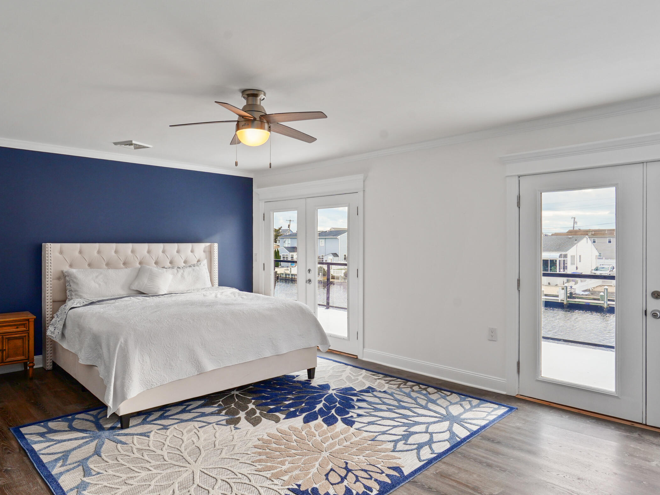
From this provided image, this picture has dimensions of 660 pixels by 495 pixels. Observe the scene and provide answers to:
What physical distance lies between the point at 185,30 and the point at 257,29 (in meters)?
0.36

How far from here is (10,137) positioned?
437cm

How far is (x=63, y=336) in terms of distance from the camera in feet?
13.7

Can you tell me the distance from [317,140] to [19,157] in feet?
10.3

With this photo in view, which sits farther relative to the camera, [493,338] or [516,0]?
[493,338]

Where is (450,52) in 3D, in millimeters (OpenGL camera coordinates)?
(666, 1098, -2724)

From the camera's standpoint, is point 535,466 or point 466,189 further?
point 466,189

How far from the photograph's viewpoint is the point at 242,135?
3.10 m

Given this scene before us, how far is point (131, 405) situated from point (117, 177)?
3.18 m

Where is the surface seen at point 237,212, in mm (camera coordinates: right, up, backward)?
(-1384, 514, -6657)

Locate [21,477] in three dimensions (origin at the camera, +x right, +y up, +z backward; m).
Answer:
(-1.79, -1.34, -2.40)

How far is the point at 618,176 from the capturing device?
375 centimetres

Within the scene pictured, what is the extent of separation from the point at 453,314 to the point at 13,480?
3831 millimetres

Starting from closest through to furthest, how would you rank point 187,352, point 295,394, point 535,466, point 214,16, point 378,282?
1. point 214,16
2. point 535,466
3. point 187,352
4. point 295,394
5. point 378,282

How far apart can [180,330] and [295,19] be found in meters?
2.37

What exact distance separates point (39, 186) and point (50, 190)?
0.12m

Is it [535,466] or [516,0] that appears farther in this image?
[535,466]

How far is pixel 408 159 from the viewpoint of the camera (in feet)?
16.5

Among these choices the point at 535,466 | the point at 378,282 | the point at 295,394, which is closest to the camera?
the point at 535,466

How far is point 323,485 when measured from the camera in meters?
2.52

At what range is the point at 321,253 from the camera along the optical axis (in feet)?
19.4

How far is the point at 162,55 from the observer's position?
2.57 meters

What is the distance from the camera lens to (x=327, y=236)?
584cm
